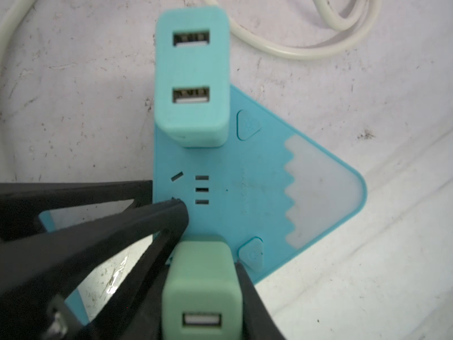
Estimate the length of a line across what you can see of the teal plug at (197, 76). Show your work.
True size ~ 2.5 cm
Endpoints: (155, 76), (228, 76)
Apparent size = 228 - 155 = 73 px
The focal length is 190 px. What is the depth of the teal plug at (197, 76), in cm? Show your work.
Distance from the camera = focal length * true size / apparent size = 190 * 2.5 / 73 = 6.5 cm
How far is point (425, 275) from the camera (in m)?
0.156
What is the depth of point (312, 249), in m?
0.152
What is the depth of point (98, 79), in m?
0.143
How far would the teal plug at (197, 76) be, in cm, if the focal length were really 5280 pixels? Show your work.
Distance from the camera = focal length * true size / apparent size = 5280 * 2.5 / 73 = 180.8 cm
